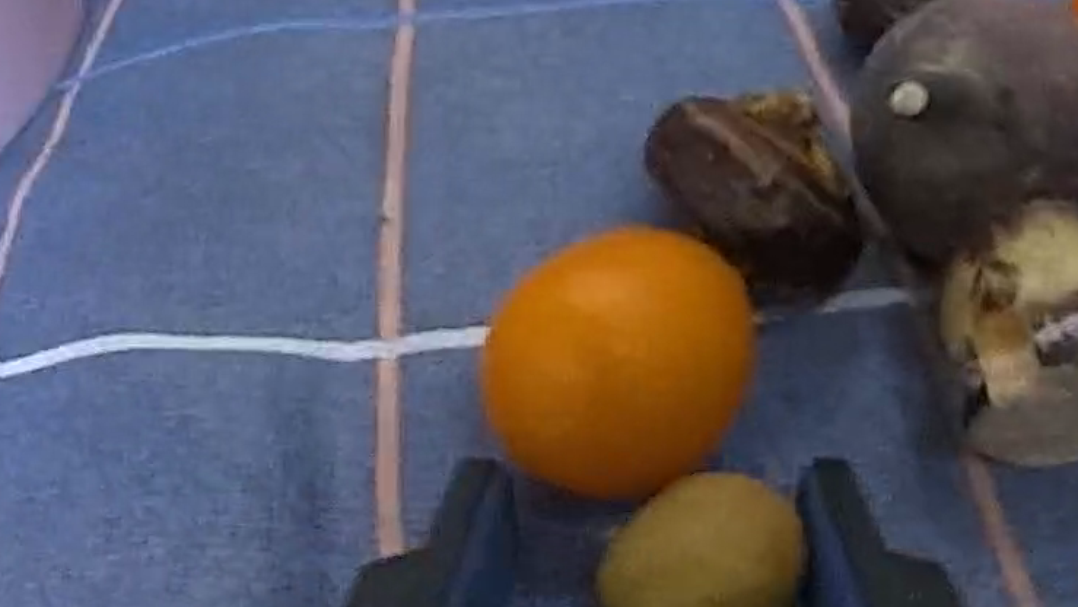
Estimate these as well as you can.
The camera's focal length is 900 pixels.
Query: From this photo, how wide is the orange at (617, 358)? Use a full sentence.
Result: The real width of the orange at (617, 358) is roughly 3.5 centimetres.
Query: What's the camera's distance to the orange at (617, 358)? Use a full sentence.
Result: The orange at (617, 358) is at a depth of 11.1 centimetres.
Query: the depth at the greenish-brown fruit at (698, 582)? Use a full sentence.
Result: The greenish-brown fruit at (698, 582) sits 10.0 centimetres from the camera.
